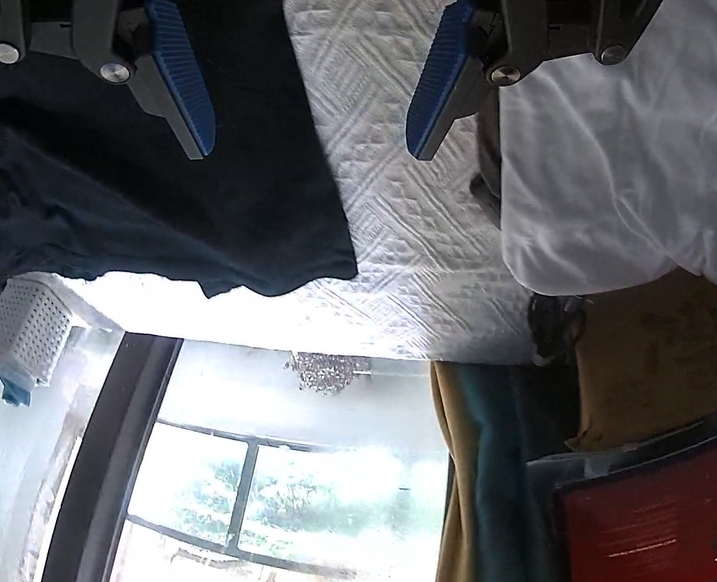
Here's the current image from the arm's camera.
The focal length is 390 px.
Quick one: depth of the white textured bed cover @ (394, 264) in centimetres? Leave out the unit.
29.5

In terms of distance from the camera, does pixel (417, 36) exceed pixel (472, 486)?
no

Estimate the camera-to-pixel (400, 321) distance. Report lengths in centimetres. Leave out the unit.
36.4

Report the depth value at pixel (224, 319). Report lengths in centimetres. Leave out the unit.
40.0

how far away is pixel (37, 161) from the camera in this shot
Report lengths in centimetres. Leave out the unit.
21.0

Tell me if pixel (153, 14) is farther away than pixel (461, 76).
no

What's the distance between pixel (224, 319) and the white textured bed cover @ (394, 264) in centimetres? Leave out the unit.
20.5

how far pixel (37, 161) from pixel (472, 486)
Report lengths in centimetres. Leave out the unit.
43.6

